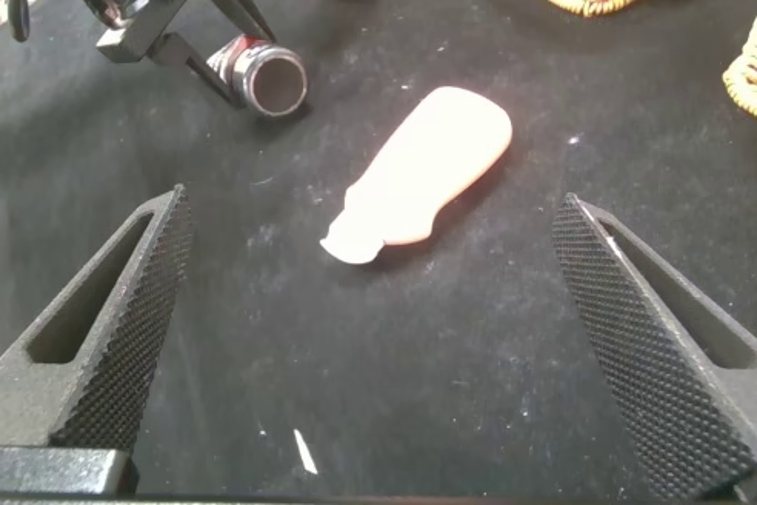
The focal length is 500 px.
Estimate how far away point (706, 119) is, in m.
0.25
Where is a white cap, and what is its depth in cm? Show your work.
Pixel: (353, 240)
Edges: (337, 256), (371, 222)
Apparent size = sqrt((371 - 337)**2 + (256 - 222)**2) = 48 px
Actual size ~ 2.5 cm
Depth = focal length * actual size / apparent size = 500 * 2.5 / 48 = 26.0 cm
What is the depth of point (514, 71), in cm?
31.1
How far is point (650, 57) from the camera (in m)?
0.28
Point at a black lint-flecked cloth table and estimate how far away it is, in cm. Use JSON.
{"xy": [463, 397], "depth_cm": 22.0}
